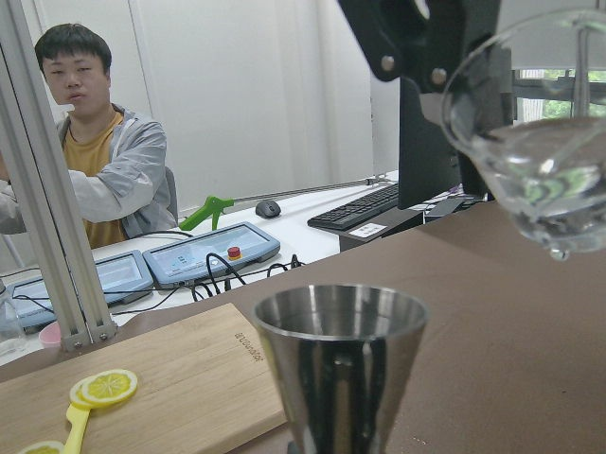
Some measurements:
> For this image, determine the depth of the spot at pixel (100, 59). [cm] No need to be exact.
126
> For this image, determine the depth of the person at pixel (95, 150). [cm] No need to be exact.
135
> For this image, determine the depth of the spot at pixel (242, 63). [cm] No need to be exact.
263
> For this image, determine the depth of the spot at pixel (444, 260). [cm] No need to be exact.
76
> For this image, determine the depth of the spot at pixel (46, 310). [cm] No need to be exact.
87
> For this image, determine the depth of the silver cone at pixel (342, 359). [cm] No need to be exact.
10
